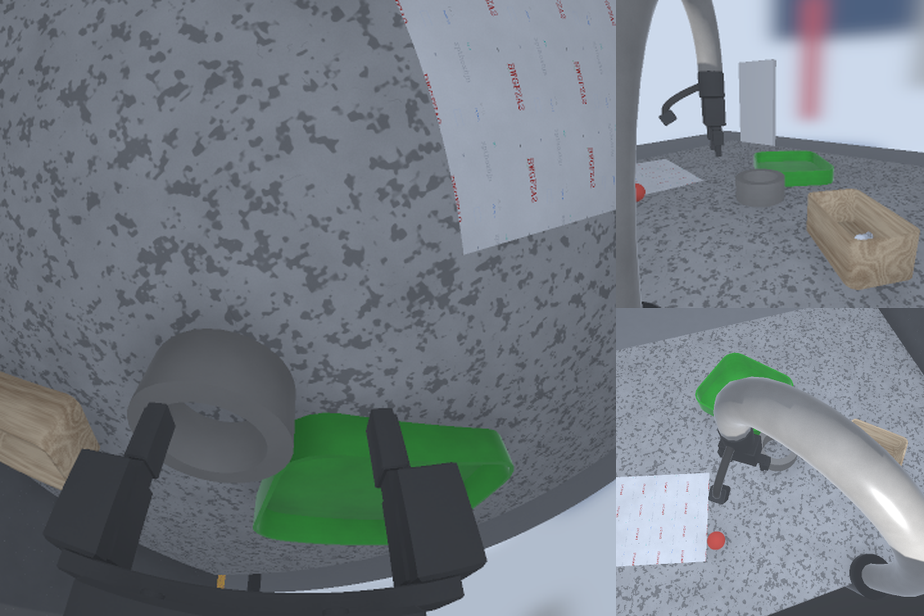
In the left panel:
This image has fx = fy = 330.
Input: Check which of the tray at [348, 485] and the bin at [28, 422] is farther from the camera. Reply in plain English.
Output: Probably the tray.
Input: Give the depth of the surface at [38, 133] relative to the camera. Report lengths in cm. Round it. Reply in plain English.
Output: It's about 13 cm away.
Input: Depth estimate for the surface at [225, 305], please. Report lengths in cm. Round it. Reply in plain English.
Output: It's about 19 cm away.
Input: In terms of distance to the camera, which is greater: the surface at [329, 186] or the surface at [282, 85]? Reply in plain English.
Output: The surface at [329, 186].
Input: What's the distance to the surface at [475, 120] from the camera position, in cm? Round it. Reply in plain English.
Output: Depth: 13 cm.
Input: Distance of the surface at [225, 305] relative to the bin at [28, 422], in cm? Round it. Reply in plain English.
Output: About 22 cm apart.
